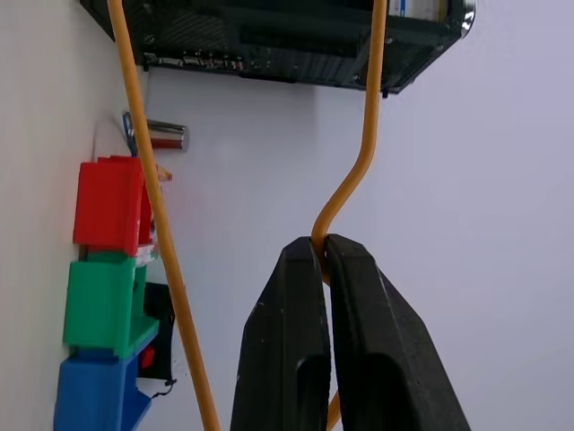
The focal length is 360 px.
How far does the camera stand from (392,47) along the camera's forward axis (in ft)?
1.440

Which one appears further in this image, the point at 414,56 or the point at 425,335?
the point at 414,56

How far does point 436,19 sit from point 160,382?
2.201ft

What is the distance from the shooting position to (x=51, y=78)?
361 mm

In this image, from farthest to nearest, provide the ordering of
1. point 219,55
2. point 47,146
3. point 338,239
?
1. point 219,55
2. point 47,146
3. point 338,239

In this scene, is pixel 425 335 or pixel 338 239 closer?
pixel 425 335

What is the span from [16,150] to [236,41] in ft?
0.953

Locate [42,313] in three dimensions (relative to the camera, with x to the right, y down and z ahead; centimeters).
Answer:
(-26.2, 10.7, 38.2)

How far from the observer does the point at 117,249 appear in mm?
434

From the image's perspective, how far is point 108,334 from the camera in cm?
42.6

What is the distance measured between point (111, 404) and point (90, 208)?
9.36 inches

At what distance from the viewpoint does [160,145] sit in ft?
1.955

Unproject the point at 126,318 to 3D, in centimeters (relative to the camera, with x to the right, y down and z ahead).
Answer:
(-18.9, 12.4, 42.5)

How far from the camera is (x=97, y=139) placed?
0.472 metres

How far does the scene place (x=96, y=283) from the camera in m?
0.428

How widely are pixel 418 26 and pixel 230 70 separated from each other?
0.967 feet

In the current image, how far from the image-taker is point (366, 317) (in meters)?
0.065

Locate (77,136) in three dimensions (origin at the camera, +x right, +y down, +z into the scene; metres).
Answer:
(-0.247, -0.096, 0.422)

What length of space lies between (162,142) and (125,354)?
0.337 m

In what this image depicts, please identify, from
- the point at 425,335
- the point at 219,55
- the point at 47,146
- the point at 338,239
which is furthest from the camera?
the point at 219,55

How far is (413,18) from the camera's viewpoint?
0.394 meters

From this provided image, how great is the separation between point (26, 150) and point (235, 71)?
339 mm

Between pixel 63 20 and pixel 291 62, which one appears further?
pixel 291 62
